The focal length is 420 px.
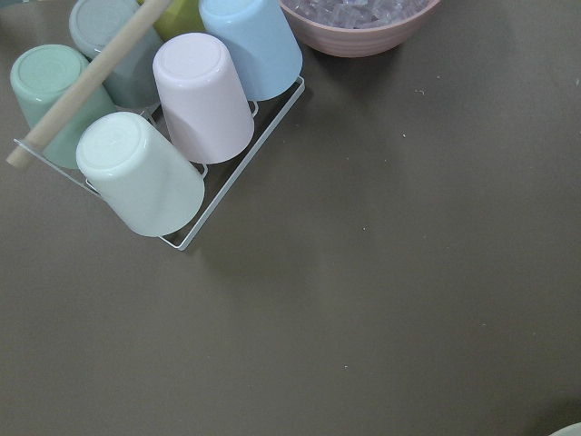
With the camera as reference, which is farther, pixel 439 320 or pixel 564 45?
pixel 564 45

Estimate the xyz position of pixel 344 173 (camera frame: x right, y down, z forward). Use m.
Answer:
(0.056, -0.050, 0.443)

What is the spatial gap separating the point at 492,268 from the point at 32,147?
1.312 feet

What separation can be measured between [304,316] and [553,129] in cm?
32.2

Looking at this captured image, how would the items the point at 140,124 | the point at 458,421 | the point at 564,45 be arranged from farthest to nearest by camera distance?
the point at 564,45 > the point at 458,421 > the point at 140,124

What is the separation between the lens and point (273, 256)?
42.7 cm

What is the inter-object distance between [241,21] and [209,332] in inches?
11.01

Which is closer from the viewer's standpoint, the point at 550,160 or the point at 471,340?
the point at 471,340

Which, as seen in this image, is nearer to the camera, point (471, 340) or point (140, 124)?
point (140, 124)

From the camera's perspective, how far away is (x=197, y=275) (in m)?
0.428

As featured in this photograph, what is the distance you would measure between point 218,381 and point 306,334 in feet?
0.309

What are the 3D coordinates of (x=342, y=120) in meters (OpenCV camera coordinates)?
(0.056, -0.109, 0.459)

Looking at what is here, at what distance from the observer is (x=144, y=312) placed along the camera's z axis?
42.3 cm

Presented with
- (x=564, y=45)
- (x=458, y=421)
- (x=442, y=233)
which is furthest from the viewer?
(x=564, y=45)

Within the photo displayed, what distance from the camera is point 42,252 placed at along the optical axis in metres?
0.446

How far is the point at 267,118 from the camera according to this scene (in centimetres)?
46.4

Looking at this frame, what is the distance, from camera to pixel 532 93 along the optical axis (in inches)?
17.70

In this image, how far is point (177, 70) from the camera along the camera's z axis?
0.304m

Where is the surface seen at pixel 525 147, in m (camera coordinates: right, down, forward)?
(0.242, -0.075, 0.435)

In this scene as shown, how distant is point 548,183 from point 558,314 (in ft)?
0.423

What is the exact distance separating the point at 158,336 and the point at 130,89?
0.233 metres

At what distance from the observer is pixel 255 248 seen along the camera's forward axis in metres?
0.430

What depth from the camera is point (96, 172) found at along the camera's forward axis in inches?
11.29
